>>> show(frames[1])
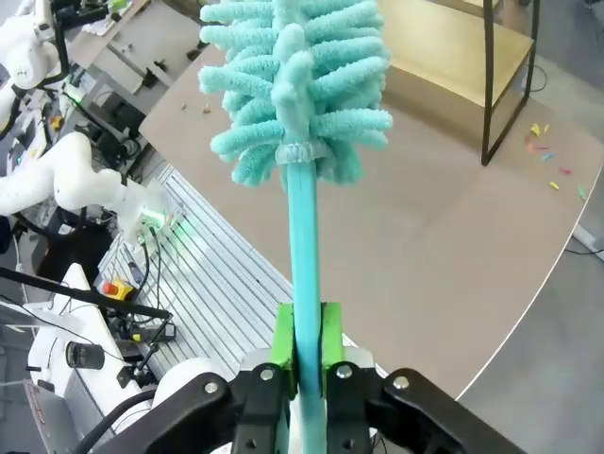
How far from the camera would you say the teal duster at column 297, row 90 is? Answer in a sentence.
The range from the camera to the teal duster at column 297, row 90 is 9.8 cm.

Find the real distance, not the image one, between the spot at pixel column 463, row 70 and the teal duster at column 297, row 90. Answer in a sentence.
In the real scene, the spot at pixel column 463, row 70 and the teal duster at column 297, row 90 are separated by 48.1 cm, point to point.

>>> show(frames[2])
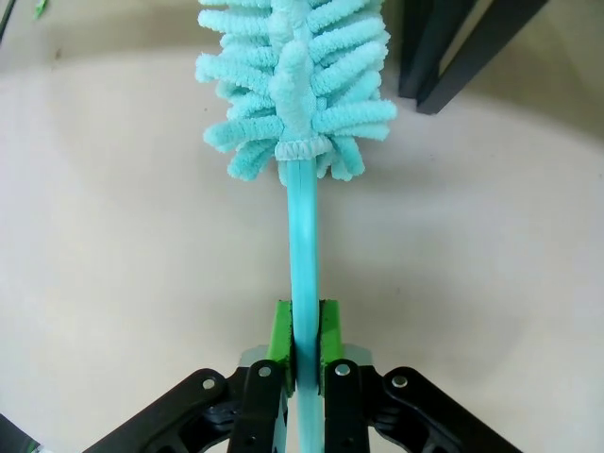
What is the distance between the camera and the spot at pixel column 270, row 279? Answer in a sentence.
The photo places the spot at pixel column 270, row 279 at a depth of 19.7 cm.

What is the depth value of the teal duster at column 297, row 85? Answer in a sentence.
Relative to the camera, the teal duster at column 297, row 85 sits at a depth of 9.5 cm.

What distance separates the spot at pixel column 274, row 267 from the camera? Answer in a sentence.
The camera's distance to the spot at pixel column 274, row 267 comes out to 19.6 cm.

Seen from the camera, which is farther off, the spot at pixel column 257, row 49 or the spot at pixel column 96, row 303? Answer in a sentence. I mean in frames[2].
Comparing how far the spot at pixel column 257, row 49 and the spot at pixel column 96, row 303 are from the camera, the farther is the spot at pixel column 96, row 303.

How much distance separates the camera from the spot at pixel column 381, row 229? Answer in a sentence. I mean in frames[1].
The depth of the spot at pixel column 381, row 229 is 60.4 cm.

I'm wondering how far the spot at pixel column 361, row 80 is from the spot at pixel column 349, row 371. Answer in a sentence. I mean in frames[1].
As the crow flies, the spot at pixel column 349, row 371 to the spot at pixel column 361, row 80 is 9.3 cm.

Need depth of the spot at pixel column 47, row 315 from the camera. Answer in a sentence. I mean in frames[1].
In camera coordinates, the spot at pixel column 47, row 315 has a depth of 84.9 cm.

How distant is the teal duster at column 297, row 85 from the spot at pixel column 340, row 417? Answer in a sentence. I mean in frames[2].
distance from the spot at pixel column 340, row 417 to the teal duster at column 297, row 85 is roughly 9.4 cm

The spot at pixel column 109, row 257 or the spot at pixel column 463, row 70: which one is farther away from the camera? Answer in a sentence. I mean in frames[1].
Of the spot at pixel column 109, row 257 and the spot at pixel column 463, row 70, the one farther from the camera is the spot at pixel column 109, row 257.

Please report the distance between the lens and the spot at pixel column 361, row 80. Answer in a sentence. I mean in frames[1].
The camera's distance to the spot at pixel column 361, row 80 comes out to 10.3 cm.

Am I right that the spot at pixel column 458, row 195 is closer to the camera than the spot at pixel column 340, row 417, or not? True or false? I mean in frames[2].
False.

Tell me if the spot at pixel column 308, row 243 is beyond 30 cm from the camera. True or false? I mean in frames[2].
False.

